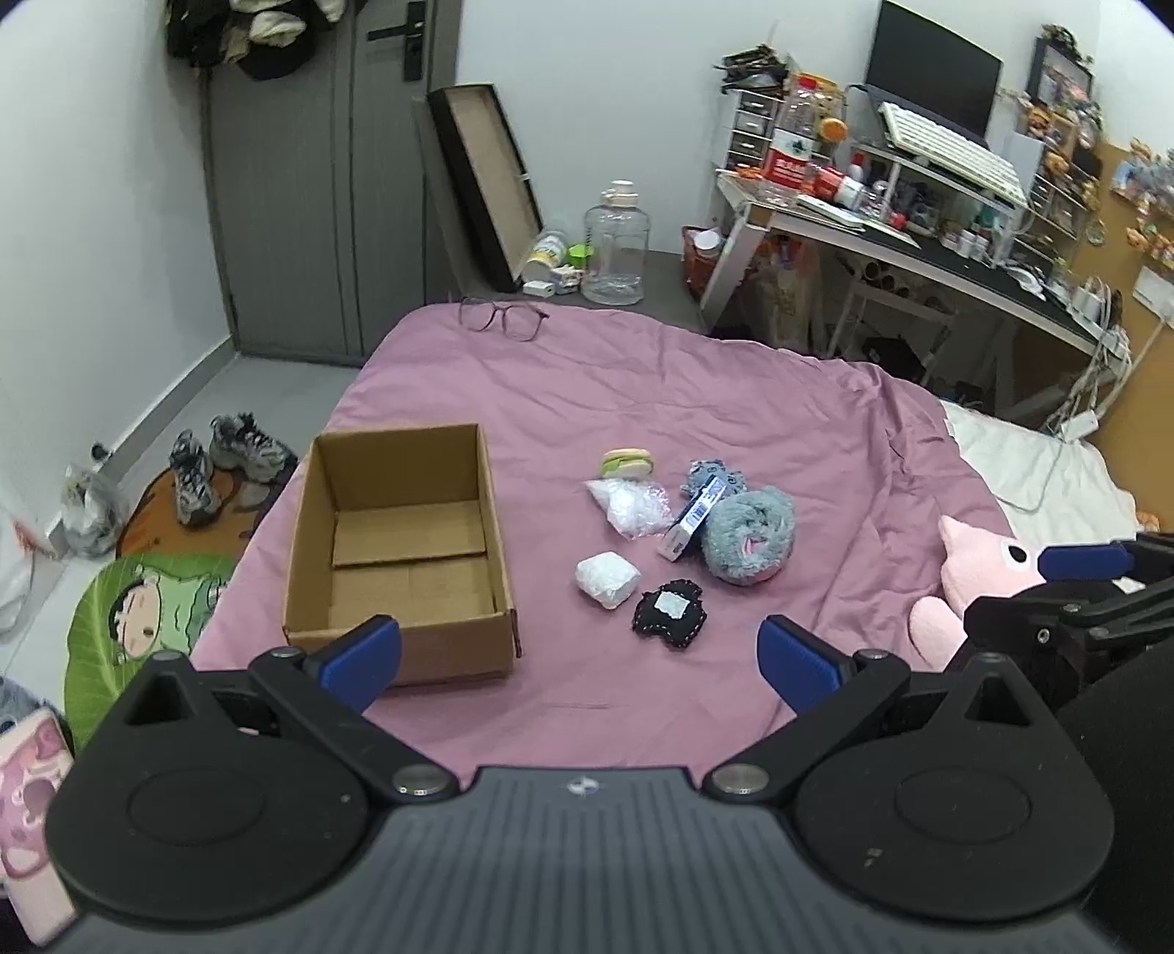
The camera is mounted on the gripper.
Q: Tell me the width of the white soft block located at (607, 579) in the real world. I need it in millimetres.
A: 50 millimetres
Q: Estimate how far from the lens the pink bedspread located at (734, 396) is. I need it in millimetres.
A: 715 millimetres
Q: Between the blue-white carton located at (694, 514) and the burger toy located at (628, 461), which is further from where the shot was taken?
A: the burger toy
Q: what depth is the grey fluffy slipper located at (748, 535) at
I need it in millimetres.
A: 456 millimetres
Q: Depth check: which is nearer the camera, the white soft block located at (607, 579) or the cluttered desk located at (916, 249)?
A: the white soft block
Q: camera to the empty open cardboard box located at (400, 543) distance pls
I need it in millimetres.
A: 483 millimetres
